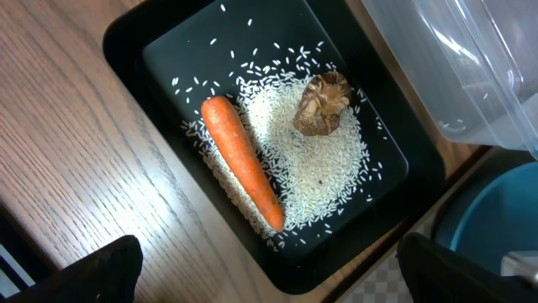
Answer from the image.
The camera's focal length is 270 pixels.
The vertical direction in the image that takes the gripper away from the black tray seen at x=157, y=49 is down.
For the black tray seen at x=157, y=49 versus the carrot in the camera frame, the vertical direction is up.
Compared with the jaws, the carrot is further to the left in the image.
